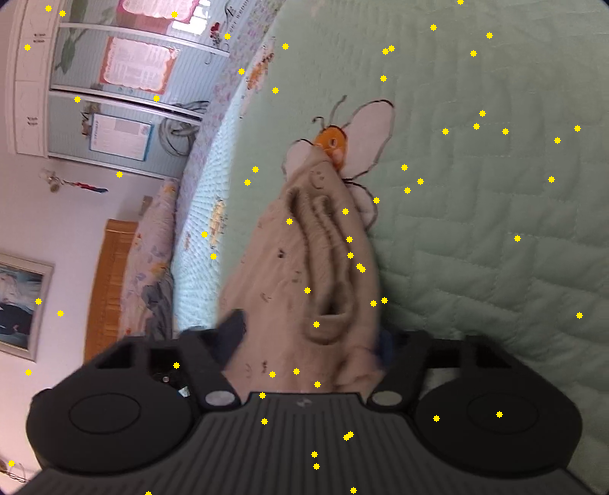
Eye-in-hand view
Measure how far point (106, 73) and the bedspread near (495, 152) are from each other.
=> 2.729m
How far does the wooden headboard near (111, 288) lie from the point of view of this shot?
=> 1.597m
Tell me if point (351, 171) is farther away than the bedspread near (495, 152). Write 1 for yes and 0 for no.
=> 1
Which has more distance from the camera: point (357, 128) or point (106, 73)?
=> Point (106, 73)
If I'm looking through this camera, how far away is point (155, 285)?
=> 1.174m
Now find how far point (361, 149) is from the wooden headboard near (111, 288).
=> 1.984m
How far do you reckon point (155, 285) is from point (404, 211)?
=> 1.280m
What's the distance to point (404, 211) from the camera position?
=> 0.150m
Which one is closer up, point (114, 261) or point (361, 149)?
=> Point (361, 149)
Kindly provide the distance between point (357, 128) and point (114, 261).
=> 2.073m
